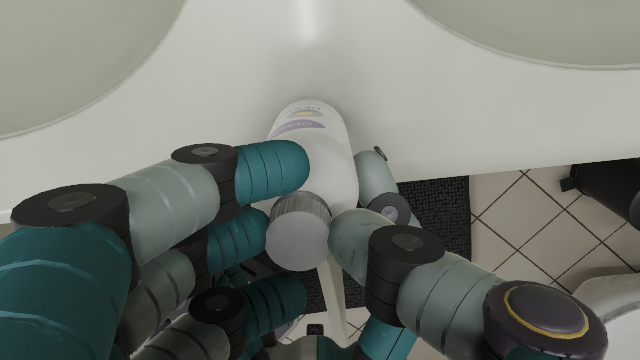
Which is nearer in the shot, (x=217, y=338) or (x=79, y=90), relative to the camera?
(x=217, y=338)

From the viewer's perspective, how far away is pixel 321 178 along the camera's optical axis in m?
0.223

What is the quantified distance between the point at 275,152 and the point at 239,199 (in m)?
0.025

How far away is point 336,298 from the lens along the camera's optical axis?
56.0 cm

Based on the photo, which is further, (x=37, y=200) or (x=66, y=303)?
(x=37, y=200)

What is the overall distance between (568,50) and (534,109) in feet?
0.274

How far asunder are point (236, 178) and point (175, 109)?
0.249 metres

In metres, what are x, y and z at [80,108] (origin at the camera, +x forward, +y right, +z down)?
(0.382, -0.231, -0.069)

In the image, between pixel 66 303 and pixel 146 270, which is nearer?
pixel 66 303

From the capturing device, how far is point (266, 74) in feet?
1.182

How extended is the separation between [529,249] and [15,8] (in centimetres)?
158.0

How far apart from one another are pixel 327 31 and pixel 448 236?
4.020 feet

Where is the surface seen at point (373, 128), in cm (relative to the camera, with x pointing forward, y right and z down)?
(38.0, 5.1, -4.9)

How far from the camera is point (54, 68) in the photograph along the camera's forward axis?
0.452m

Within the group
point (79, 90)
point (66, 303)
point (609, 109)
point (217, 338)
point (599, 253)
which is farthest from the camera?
point (599, 253)

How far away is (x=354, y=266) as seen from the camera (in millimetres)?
173

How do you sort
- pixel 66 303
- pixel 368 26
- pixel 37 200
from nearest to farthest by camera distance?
pixel 66 303, pixel 37 200, pixel 368 26

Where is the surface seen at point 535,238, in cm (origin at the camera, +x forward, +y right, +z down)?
(144.9, 78.8, 21.4)

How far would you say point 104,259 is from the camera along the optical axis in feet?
0.308

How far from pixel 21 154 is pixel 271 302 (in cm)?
34.5

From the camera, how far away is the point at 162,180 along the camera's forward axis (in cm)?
13.0

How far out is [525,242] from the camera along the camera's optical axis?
1457 millimetres

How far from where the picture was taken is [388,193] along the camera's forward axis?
0.913 ft
